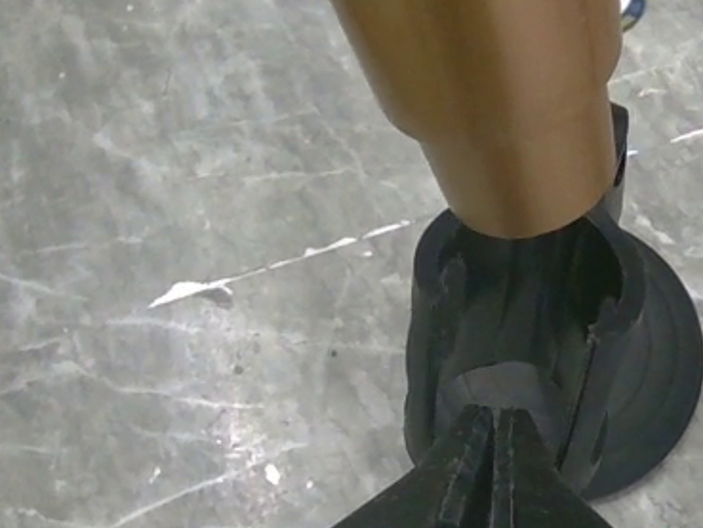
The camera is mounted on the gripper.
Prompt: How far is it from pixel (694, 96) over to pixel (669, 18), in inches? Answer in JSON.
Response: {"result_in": 1.6}

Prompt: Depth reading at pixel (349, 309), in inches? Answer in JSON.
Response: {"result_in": 13.6}

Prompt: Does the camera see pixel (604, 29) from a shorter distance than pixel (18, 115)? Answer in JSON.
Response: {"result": true}

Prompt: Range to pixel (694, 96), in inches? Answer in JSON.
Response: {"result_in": 13.6}

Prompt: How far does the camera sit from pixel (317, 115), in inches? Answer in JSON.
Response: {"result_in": 15.0}

